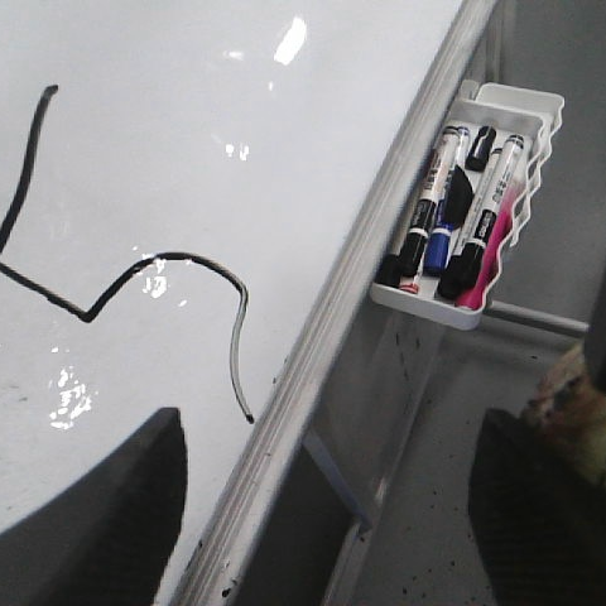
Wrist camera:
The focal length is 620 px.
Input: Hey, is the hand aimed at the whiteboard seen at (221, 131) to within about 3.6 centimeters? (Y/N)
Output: N
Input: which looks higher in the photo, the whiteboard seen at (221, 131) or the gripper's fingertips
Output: The whiteboard seen at (221, 131)
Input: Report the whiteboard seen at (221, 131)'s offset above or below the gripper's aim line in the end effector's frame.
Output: Up 4 centimeters
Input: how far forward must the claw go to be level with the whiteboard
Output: 16 centimeters
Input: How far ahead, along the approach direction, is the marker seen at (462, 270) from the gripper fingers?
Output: 33 centimeters
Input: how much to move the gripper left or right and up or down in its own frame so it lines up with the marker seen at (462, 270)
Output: Right 10 centimeters, then down 8 centimeters
